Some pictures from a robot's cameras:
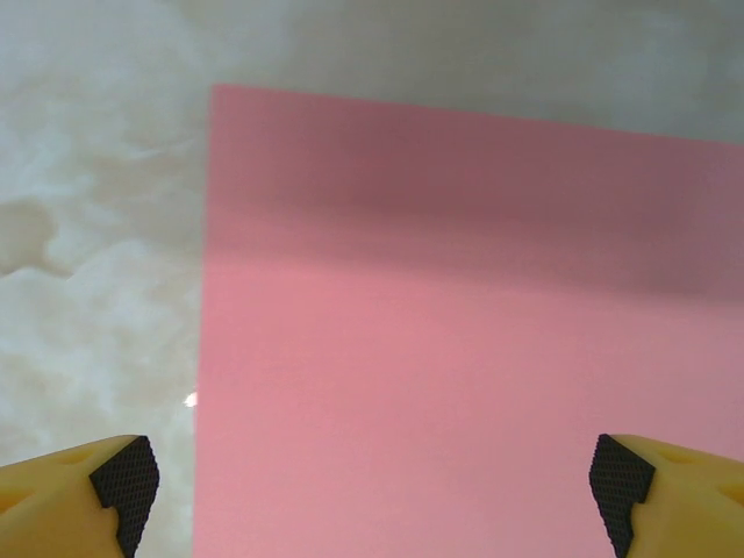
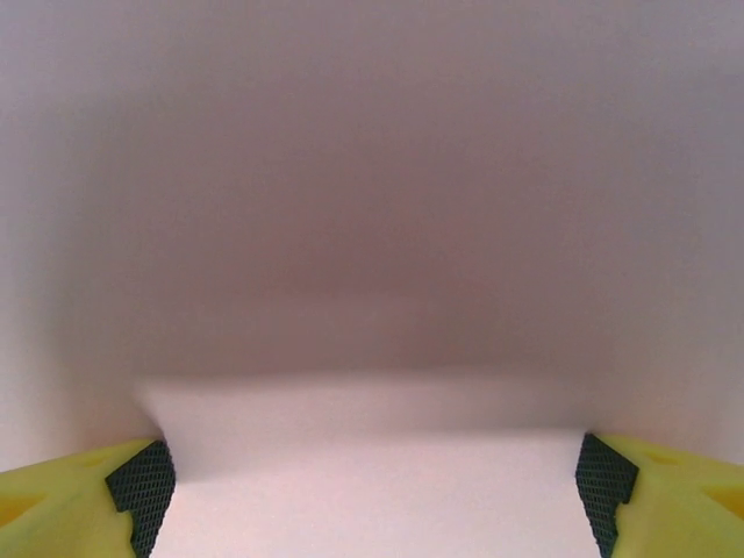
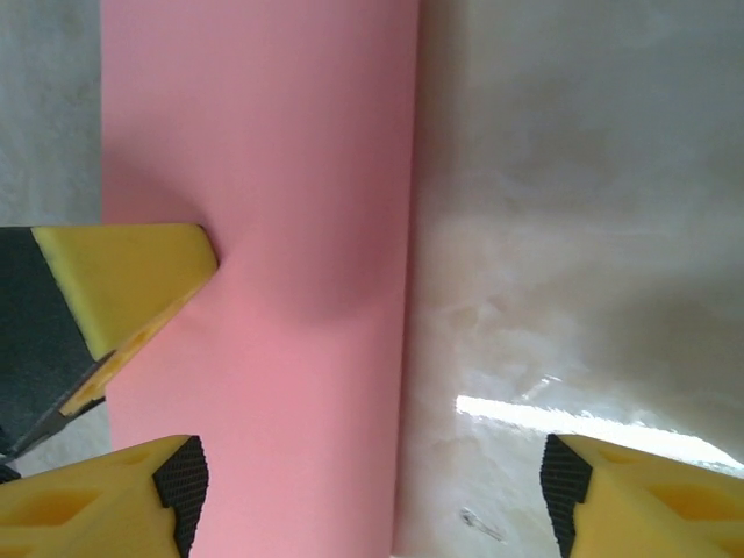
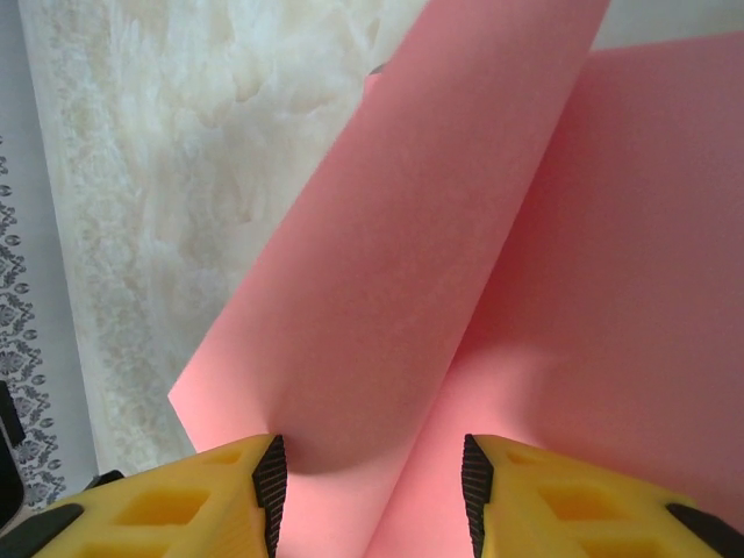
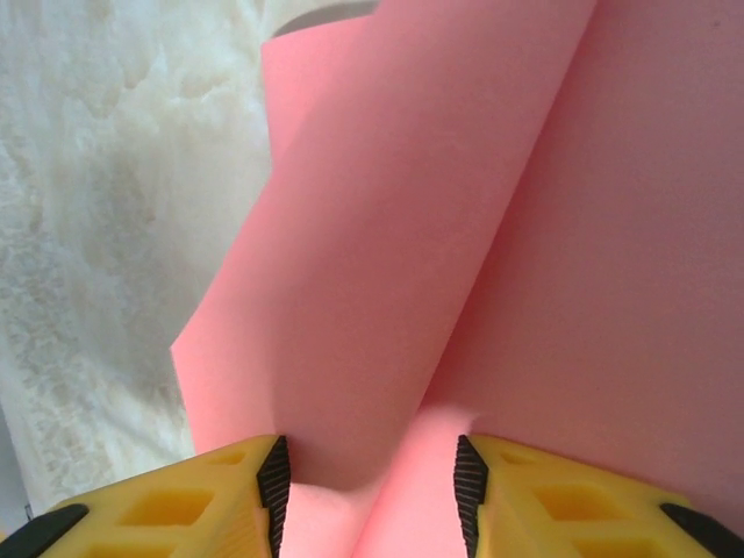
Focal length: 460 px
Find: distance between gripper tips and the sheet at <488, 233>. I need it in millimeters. approx 50 mm
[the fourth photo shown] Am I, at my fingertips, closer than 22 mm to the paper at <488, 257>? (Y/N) N
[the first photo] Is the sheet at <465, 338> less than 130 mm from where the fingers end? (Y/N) Y
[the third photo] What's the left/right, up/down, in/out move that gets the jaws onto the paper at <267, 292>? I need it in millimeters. Go 30 mm to the left, 14 mm up and 46 mm forward.
